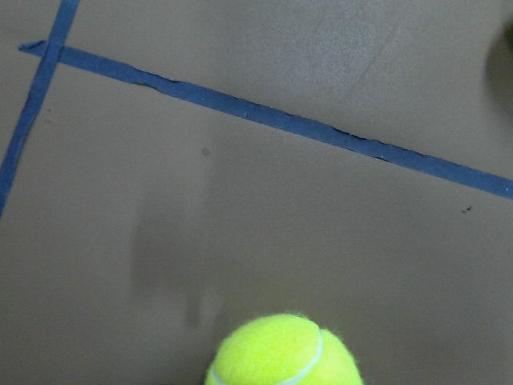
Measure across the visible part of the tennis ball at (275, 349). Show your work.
Actual size ≈ 5.6 cm
Opposite edges: (219, 349), (347, 349)
Apparent size = 347 - 219 = 128 px
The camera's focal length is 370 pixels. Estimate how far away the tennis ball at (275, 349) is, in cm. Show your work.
Depth = focal length · actual size / apparent size = 370 · 5.6 / 128 = 16.2 cm
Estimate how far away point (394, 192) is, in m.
0.202
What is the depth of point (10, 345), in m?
0.199
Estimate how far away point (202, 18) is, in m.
0.208
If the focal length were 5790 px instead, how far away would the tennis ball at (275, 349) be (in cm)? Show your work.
Depth = focal length · actual size / apparent size = 5790 · 5.6 / 128 = 253.3 cm
